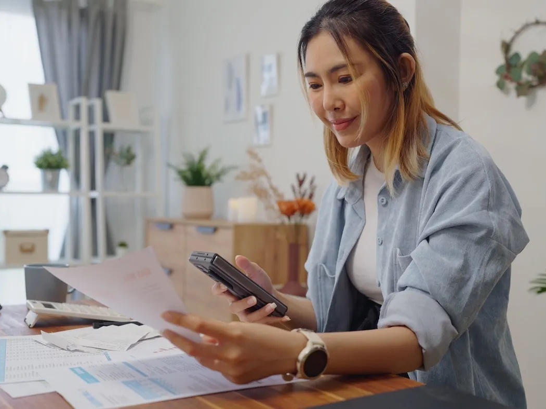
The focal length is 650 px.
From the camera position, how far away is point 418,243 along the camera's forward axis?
1191mm

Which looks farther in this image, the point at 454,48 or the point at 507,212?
the point at 454,48

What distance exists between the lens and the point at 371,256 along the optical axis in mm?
1419

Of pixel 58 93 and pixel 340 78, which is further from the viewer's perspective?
pixel 58 93

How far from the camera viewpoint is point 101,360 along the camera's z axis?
3.44ft

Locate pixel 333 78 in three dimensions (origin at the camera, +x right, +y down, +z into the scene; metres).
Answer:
(0.12, -0.26, 1.34)

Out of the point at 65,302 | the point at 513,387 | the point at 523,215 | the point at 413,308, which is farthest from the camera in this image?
the point at 523,215

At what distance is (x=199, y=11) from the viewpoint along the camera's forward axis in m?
4.55

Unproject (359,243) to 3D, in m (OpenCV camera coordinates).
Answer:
(0.19, 0.09, 1.46)

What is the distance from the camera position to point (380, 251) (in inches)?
53.2

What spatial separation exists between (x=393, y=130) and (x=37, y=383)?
2.72 feet

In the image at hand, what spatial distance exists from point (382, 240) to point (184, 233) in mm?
2523

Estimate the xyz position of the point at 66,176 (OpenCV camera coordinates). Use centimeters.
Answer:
(-142, -19, 450)

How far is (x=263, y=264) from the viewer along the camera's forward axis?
3346mm

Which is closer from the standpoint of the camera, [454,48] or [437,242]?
[437,242]

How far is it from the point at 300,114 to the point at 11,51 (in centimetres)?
212

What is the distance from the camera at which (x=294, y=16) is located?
3613 millimetres

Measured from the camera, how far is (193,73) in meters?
4.62

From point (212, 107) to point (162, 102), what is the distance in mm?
767

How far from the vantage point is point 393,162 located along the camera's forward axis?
132cm

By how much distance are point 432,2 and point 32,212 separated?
2.94 meters

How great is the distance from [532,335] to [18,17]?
3.72 metres

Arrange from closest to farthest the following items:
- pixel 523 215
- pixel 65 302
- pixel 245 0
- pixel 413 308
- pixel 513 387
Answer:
1. pixel 413 308
2. pixel 513 387
3. pixel 65 302
4. pixel 523 215
5. pixel 245 0
